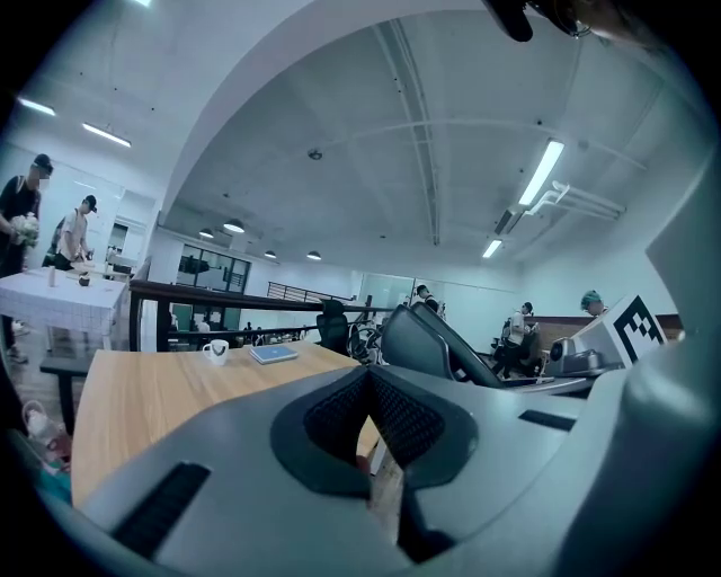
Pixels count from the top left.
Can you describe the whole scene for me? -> A gripper fills the foreground, in front of a wooden table that holds a mug and a blue item. Behind the table are a dark railing, office chairs and several people, two of them by a cloth-covered table on the left. The room is large, with a white ceiling and bright lights.
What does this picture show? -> It's a wide fisheye view over a dark gripper, looking across a wooden table into a bright indoor workspace with several people around.
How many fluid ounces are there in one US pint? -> One US pint is 16 US fluid ounces.
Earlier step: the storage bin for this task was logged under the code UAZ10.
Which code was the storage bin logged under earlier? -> UAZ10
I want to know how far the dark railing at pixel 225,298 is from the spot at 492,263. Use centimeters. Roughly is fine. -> roughly 632 centimetres
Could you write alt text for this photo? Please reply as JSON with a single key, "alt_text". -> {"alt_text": "Fisheye view from a gripper above a wooden table in a bright, white-ceilinged room with people in the background"}
